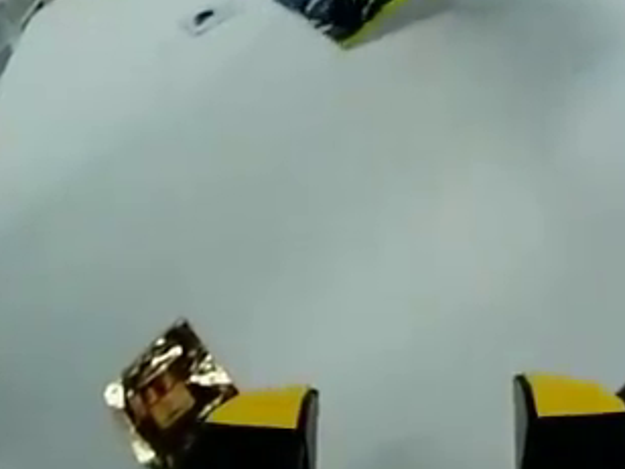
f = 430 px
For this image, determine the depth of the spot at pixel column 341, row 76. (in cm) The camera is 28.2 cm from the spot at pixel column 341, row 76.
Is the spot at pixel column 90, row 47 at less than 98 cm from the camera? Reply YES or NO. YES
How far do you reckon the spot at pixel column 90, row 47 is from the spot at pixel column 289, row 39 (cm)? Estimated: 32.3 cm.
